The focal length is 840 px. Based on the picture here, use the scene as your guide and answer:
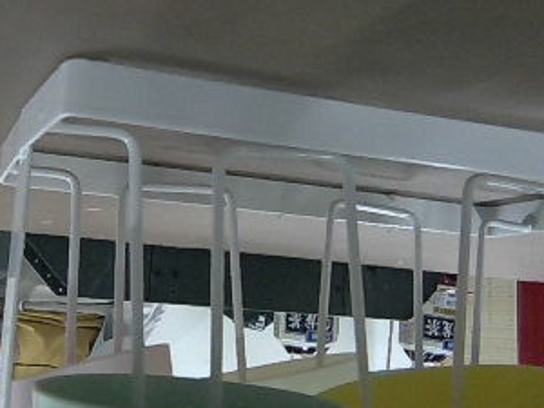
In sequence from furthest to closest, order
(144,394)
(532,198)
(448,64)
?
(532,198)
(144,394)
(448,64)

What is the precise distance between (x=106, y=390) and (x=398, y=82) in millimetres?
108

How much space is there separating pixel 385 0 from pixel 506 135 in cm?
10.0

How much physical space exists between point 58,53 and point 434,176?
18.0cm

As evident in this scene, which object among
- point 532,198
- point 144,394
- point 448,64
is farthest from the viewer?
point 532,198

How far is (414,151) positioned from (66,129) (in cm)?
9.4

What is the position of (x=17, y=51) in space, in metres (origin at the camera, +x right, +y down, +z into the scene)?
(-0.061, -0.036, 0.195)

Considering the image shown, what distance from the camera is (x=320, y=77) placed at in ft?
0.68

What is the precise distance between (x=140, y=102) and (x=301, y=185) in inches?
6.56

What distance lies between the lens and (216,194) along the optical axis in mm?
236

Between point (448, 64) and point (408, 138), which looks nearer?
point (448, 64)

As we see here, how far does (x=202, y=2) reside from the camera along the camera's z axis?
16.1 centimetres

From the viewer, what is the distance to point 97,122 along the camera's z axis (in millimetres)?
224

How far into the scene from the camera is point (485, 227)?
1.285 feet

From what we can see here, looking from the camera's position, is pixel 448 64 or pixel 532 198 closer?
pixel 448 64

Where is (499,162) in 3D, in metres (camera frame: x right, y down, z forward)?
(0.064, -0.012, 0.244)

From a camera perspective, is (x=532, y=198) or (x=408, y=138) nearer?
(x=408, y=138)

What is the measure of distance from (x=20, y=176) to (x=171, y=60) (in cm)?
7.8

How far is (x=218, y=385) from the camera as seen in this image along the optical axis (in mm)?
228

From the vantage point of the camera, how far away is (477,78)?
204 mm

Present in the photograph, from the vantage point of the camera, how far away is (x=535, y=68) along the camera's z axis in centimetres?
19.5

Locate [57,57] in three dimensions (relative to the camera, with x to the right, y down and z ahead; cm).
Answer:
(-5.1, -3.5, 19.8)

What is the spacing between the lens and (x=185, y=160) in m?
0.32
